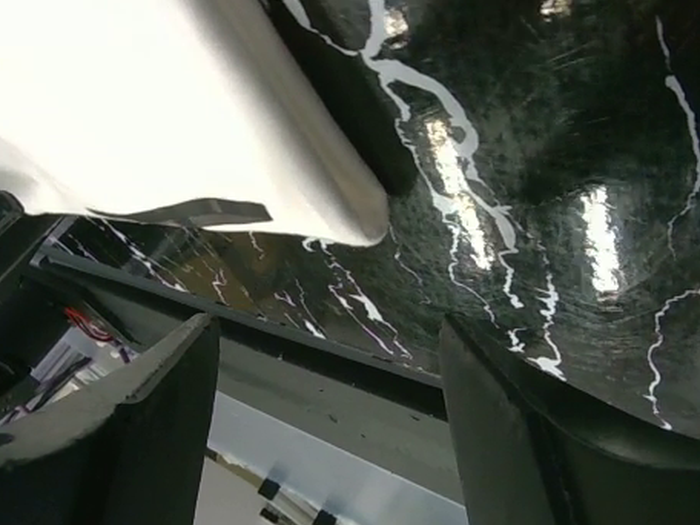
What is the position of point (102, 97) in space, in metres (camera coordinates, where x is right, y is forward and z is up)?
(-0.069, 0.164, 0.046)

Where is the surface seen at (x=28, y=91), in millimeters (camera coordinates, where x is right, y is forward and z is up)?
(-101, 183, 54)

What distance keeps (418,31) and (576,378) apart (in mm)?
118

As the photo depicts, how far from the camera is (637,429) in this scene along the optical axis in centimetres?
8.1

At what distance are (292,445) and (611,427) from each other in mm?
467

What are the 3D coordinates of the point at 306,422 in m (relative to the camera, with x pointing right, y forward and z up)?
(-0.030, 0.409, -0.108)

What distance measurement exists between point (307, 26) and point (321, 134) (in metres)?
0.024

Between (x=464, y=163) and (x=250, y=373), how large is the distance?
29.2cm

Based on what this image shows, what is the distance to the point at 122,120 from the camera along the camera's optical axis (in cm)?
16.9

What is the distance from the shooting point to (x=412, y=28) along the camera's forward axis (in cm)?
11.0

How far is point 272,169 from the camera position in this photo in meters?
0.147

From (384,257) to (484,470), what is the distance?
85 mm

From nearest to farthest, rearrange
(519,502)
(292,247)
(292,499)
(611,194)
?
(519,502), (611,194), (292,247), (292,499)

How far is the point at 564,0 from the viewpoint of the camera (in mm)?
92

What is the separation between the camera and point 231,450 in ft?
2.701

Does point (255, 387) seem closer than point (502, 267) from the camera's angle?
No

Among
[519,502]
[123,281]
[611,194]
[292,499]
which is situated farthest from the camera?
[292,499]

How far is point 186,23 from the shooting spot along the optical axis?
118 millimetres

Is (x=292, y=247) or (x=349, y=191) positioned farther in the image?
(x=292, y=247)

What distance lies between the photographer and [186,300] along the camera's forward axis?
13.88 inches

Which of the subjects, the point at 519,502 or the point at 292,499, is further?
the point at 292,499

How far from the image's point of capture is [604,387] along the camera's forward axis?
0.582 ft

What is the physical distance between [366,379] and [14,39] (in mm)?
204
